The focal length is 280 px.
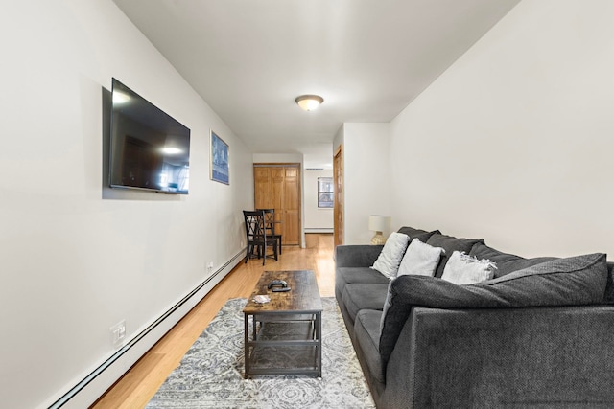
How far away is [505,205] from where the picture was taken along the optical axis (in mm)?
1951

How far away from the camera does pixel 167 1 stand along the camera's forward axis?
1.78 m

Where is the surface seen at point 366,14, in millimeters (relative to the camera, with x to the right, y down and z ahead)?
(406, -1285, 1920)

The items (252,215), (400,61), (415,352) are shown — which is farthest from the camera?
(252,215)

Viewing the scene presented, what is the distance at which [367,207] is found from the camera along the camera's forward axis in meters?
4.52

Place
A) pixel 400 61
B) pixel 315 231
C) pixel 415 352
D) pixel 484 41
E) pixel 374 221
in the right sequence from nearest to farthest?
pixel 415 352, pixel 484 41, pixel 400 61, pixel 374 221, pixel 315 231

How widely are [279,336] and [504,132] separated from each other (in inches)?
90.3

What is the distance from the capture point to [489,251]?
181cm

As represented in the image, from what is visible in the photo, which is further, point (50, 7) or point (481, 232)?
point (481, 232)

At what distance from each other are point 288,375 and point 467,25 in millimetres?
2744

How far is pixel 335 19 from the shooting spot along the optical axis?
196cm

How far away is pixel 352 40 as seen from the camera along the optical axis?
222cm

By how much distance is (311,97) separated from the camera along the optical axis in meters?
3.32

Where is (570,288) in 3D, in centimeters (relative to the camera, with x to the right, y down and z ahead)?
(96, 31, 104)

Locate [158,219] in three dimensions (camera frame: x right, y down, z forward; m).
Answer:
(-1.24, 0.13, 2.38)

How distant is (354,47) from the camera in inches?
91.4

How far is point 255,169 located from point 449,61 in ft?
17.8

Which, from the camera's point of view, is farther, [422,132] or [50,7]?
[422,132]

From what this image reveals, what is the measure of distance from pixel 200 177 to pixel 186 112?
783 mm

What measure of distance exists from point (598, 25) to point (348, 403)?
7.54 feet

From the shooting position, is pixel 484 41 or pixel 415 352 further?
pixel 484 41

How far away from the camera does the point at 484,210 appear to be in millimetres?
2184

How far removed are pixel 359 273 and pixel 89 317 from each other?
209 cm
